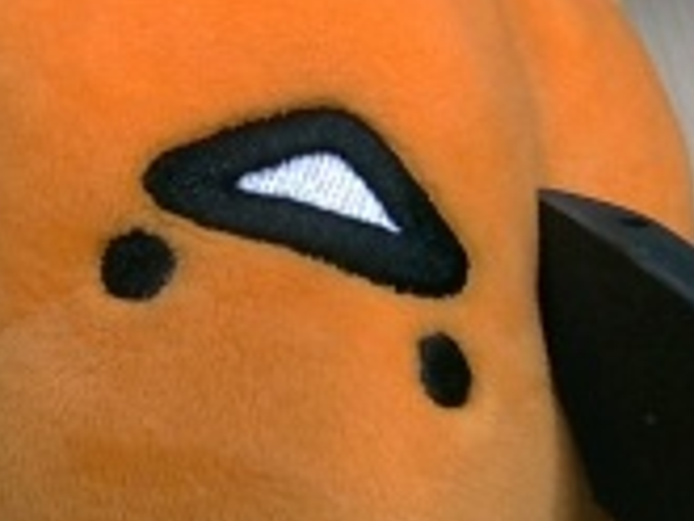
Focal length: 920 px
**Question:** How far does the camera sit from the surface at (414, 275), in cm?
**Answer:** Maybe 7.7 cm.

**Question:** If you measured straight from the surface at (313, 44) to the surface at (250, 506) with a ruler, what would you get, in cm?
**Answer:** About 4.0 cm.

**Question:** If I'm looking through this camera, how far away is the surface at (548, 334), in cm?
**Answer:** It's 8.7 cm away.

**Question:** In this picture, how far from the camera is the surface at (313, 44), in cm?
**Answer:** Around 8.1 cm.

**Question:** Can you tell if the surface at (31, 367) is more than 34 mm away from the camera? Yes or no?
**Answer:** yes

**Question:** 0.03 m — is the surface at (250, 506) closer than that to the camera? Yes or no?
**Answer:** no

